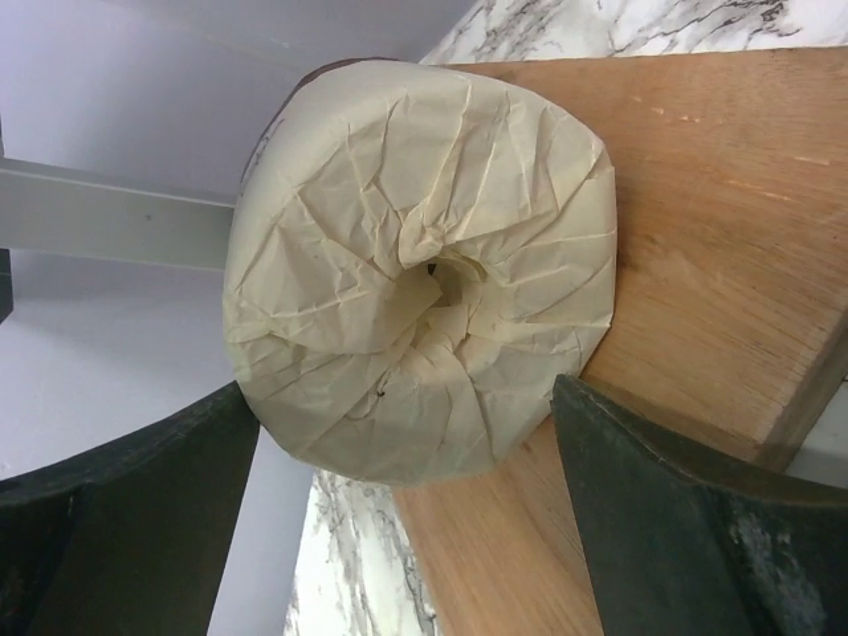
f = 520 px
Would getting the marble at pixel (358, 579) to the wooden board at pixel (725, 345) involve moving it closer to the camera or farther from the camera? Closer.
Someone wants to drag the marble to the wooden board at pixel (725, 345). Do they drag it right or left in the picture? Right.
in this photo, which way does the white roll have to slide to end up at the wooden board at pixel (725, 345): right or left? Right.
For the wooden board at pixel (725, 345) to reach the marble, which vertical direction in the image does it need to move? Down.
Seen from the camera, does the marble appear closer or farther than the white roll? Farther.
Toward the marble in the image: is the white roll moved up or down? Down.
